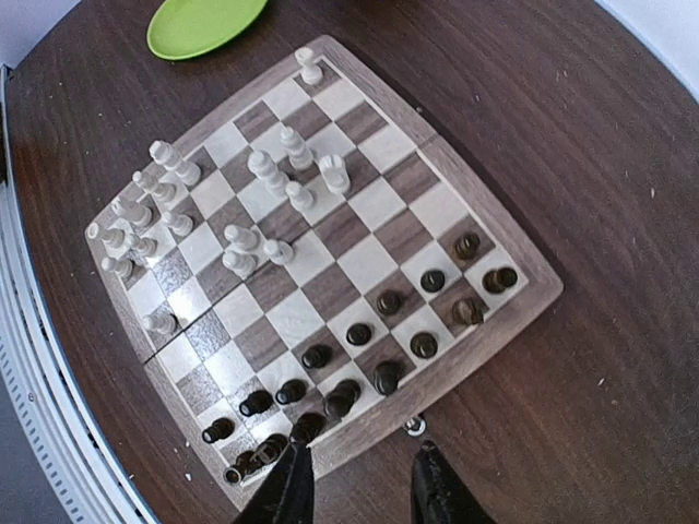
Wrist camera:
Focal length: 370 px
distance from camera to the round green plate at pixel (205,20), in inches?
Approx. 13.1 inches
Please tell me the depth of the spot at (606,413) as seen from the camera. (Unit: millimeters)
Approx. 230 millimeters
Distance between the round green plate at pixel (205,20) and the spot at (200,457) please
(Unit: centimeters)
Approx. 43.0 centimeters
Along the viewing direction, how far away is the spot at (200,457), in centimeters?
Approx. 23.4 centimeters
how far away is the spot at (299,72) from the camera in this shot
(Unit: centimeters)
Approx. 28.0 centimeters
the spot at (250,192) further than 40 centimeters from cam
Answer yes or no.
No
